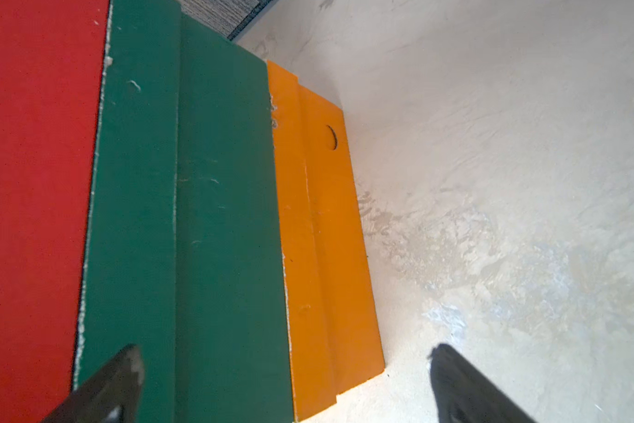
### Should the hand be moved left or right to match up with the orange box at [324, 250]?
right

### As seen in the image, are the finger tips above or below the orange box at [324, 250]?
below

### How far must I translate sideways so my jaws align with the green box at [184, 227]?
5.7 cm to the left

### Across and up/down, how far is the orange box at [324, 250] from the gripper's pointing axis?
2.9 cm to the right, then 7.0 cm down

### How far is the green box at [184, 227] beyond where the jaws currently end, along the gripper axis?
about 8.1 cm

